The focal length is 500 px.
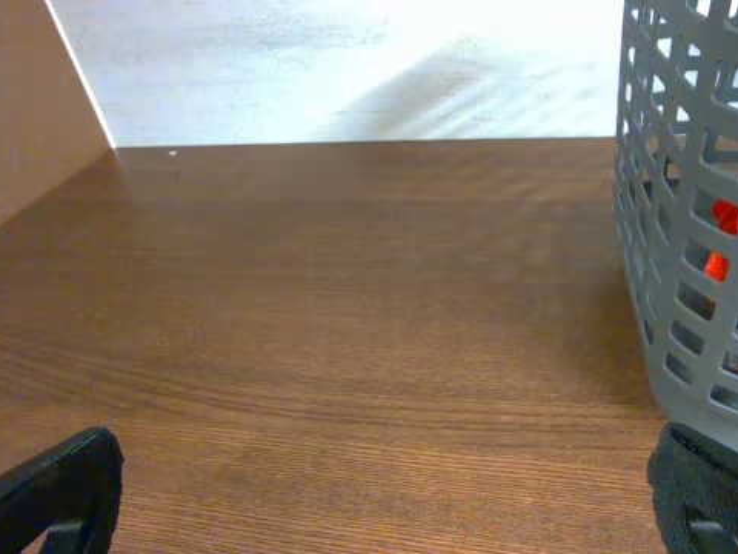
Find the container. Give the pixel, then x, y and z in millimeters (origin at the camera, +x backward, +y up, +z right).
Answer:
(680, 231), at (-198, 19, 130)

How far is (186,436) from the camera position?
0.308 metres

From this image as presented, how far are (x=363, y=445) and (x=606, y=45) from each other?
481 millimetres

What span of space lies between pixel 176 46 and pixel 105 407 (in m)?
0.465

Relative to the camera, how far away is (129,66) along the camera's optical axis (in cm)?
65.2

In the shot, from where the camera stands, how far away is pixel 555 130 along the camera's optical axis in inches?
22.61

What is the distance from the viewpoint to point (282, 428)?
30.2 cm

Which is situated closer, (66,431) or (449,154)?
(66,431)

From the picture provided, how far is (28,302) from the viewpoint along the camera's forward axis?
446 mm

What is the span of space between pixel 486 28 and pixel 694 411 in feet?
1.441

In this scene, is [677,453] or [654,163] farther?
[654,163]

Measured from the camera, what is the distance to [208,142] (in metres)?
0.695

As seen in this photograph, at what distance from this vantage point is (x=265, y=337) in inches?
14.49

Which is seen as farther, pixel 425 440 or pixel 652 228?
pixel 425 440

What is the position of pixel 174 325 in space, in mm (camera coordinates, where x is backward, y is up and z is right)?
(-394, -37, -148)

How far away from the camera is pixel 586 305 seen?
1.142ft

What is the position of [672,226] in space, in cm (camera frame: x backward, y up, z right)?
(-20.2, 2.1, 12.9)

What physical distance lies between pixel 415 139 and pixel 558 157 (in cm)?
17.8
